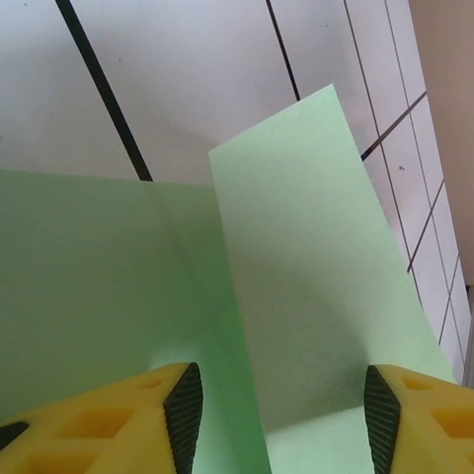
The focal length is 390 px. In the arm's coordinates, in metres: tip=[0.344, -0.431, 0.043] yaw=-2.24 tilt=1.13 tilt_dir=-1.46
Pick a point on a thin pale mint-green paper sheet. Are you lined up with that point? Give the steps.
Thin pale mint-green paper sheet: at (331, 306)
Going straight down, the gripper lands at: (283, 381)
Offset right in the image: about 0.001 m
Offset up in the image: about 0.018 m
Image right, in the arm's axes = (cos(yaw), sin(yaw)) = (cos(-2.24), sin(-2.24)) = (-0.620, -0.784)
Image up, in the arm's axes = (-sin(yaw), cos(yaw)) = (0.784, -0.620)
Move = offset right * image right + offset up * image up = 0.001 * (-0.620, -0.784) + 0.018 * (0.784, -0.620) = (0.013, -0.012) m
Target = tip + move = (0.344, -0.431) + (0.013, -0.012) = (0.357, -0.443) m
Length of the move = sqrt(0.013^2 + (-0.012)^2) = 0.018 m
Lined up (within 0.02 m)? 0.018 < 0.02, so yes
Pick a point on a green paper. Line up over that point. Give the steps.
Green paper: at (98, 278)
Going straight down, the gripper lands at: (283, 381)
Offset right in the image: about -0.031 m
Offset up in the image: about 0.024 m
Image right, in the arm's axes = (cos(yaw), sin(yaw)) = (cos(-2.24), sin(-2.24)) = (-0.620, -0.784)
Image up, in the arm's axes = (-sin(yaw), cos(yaw)) = (0.784, -0.620)
Move = offset right * image right + offset up * image up = -0.031 * (-0.620, -0.784) + 0.024 * (0.784, -0.620) = (0.038, 0.009) m
Target = tip + move = (0.344, -0.431) + (0.038, 0.009) = (0.382, -0.422) m
Length of the move = sqrt(0.038^2 + 0.009^2) = 0.039 m
Already lined up (within 0.02 m)? 0.039 >= 0.02, so no
